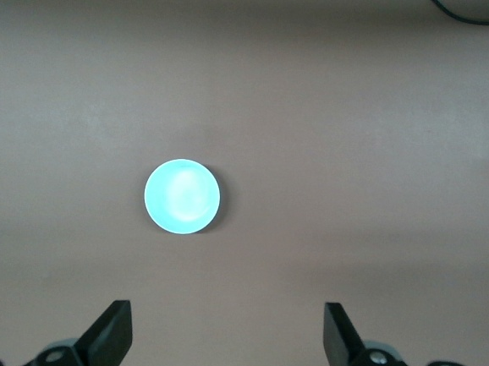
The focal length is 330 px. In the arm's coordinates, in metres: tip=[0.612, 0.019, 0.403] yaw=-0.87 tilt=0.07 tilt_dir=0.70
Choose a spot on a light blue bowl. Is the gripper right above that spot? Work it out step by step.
Light blue bowl: pixel (181, 197)
Going straight down, the gripper lands at: (244, 213)
Gap right in the picture ~ -0.105 m
Gap up in the picture ~ 0.030 m
Picture right, in the arm's axes = (cos(yaw), sin(yaw)) = (cos(-0.87), sin(-0.87)) = (0.645, -0.764)
Picture up, in the arm's axes = (-sin(yaw), cos(yaw)) = (0.764, 0.645)
Move = gap right * picture right + gap up * picture up = -0.105 * (0.645, -0.764) + 0.030 * (0.764, 0.645) = (-0.045, 0.100) m
Target = tip + move = (0.612, 0.019) + (-0.045, 0.100) = (0.567, 0.119) m
Distance to move = sqrt((-0.045)**2 + 0.100**2) = 0.110 m
Lined up (within 0.02 m)? 0.110 >= 0.02, so no
